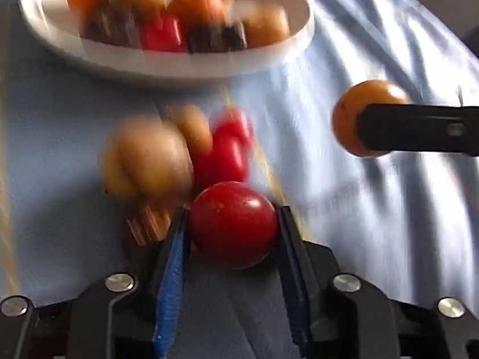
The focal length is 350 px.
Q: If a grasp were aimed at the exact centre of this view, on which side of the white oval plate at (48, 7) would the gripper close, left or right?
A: right
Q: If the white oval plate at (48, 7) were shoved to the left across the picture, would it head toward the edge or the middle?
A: the edge
